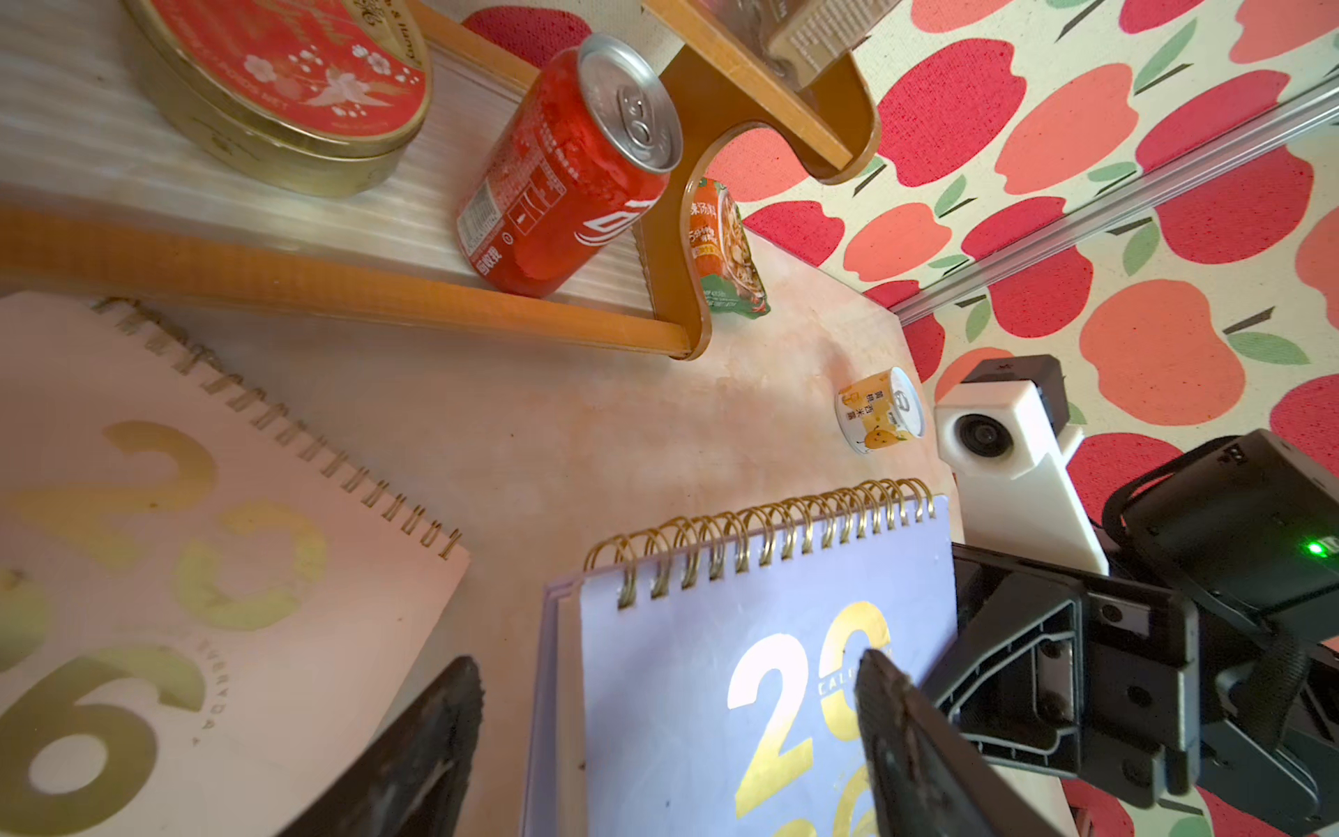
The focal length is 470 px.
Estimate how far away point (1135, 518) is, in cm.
17.3
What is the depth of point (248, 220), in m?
0.188
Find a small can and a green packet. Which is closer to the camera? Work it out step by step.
Small can: pixel (588, 149), depth ≈ 17.6 cm
Green packet: pixel (718, 242), depth ≈ 38.6 cm
Compare the depths: 17.6 < 38.6
Answer: small can
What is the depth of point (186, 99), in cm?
16.6
